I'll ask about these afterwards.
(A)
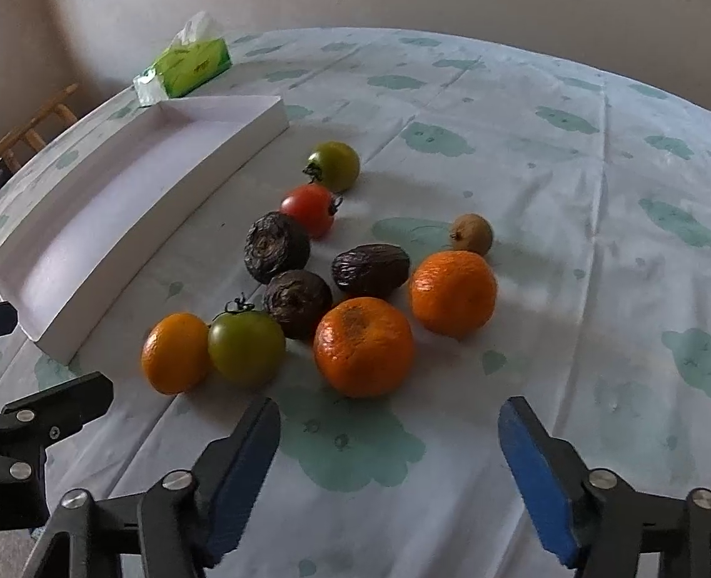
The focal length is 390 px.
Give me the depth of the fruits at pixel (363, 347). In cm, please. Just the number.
14.6
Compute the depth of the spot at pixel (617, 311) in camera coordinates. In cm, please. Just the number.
17.2
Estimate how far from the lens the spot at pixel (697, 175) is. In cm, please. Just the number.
24.0
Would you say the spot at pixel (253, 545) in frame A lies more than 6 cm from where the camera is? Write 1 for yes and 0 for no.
1
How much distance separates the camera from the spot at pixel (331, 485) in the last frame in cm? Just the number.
14.2
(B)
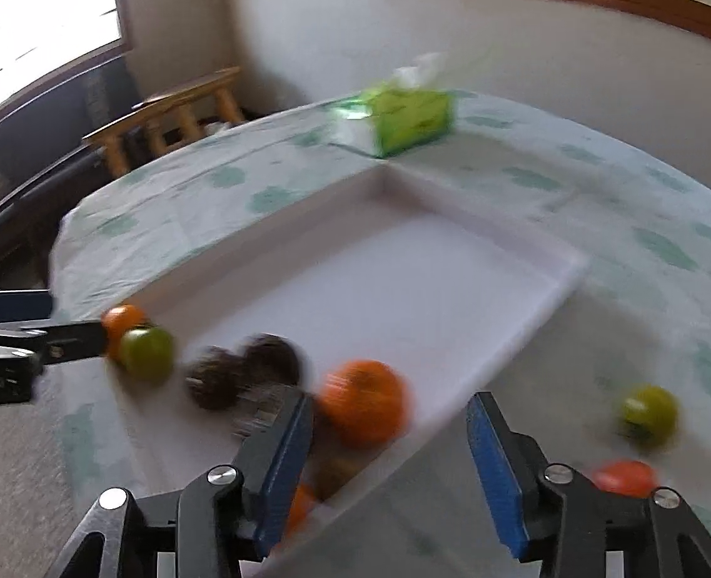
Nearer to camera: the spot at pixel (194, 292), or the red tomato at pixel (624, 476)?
red tomato at pixel (624, 476)
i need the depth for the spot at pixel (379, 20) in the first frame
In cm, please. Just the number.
73.5
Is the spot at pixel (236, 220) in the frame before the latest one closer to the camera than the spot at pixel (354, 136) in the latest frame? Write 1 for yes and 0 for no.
1
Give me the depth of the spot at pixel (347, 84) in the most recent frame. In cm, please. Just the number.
136.0
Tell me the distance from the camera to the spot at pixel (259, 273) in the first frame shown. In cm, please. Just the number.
20.3
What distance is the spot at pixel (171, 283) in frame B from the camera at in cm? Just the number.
26.8
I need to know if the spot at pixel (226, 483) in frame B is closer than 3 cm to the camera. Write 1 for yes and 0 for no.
0
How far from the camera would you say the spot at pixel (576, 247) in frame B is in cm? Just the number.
27.7
